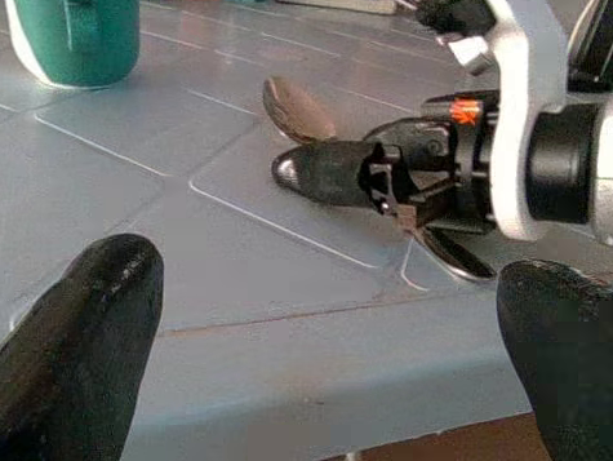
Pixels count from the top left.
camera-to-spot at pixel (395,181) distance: 221 mm.
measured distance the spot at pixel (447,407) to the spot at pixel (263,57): 376 mm.
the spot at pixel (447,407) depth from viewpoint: 183 mm.
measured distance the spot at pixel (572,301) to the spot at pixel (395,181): 142 mm.
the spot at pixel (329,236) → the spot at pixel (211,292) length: 65 mm.
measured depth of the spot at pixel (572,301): 83 mm.
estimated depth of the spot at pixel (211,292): 185 mm.
